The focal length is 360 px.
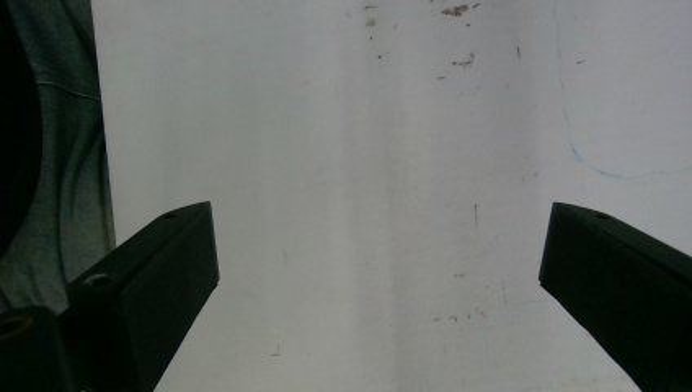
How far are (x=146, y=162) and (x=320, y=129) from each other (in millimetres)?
118

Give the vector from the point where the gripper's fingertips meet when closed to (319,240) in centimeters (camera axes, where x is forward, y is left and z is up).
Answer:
(11.7, 2.6, -2.3)

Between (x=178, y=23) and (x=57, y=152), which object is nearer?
(x=178, y=23)

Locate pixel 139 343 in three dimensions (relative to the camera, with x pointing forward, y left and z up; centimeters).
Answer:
(6.2, 3.6, -2.6)

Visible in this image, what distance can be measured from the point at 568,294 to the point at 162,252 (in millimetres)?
96

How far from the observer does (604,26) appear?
22.2 cm

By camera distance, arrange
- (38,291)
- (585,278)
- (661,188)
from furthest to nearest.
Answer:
1. (38,291)
2. (661,188)
3. (585,278)

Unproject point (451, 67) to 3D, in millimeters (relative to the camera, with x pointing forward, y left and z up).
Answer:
(226, -67, 81)

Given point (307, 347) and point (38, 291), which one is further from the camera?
point (38, 291)

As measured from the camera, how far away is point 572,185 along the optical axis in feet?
0.731

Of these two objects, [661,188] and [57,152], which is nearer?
[661,188]

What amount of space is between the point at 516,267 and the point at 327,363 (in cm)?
13.6

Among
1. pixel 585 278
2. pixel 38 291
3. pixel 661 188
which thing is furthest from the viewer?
pixel 38 291

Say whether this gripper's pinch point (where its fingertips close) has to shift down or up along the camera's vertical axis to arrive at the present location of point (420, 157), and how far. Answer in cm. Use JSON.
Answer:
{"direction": "up", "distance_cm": 3.1}

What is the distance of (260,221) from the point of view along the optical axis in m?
0.231

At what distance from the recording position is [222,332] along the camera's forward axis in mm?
232

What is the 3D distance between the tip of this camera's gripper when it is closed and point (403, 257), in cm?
12.3

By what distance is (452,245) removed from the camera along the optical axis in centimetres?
22.6

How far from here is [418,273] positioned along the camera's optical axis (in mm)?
227

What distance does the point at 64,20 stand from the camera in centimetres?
34.6

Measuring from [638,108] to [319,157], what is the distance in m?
0.203

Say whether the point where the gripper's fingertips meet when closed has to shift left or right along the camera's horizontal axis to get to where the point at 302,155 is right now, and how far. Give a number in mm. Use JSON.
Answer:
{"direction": "left", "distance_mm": 36}

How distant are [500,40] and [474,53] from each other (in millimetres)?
18

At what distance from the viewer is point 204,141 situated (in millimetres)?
233

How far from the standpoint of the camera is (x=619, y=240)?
0.244 feet

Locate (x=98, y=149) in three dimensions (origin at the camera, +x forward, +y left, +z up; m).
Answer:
(0.343, 0.240, 0.045)

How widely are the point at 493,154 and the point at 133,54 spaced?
0.245 meters
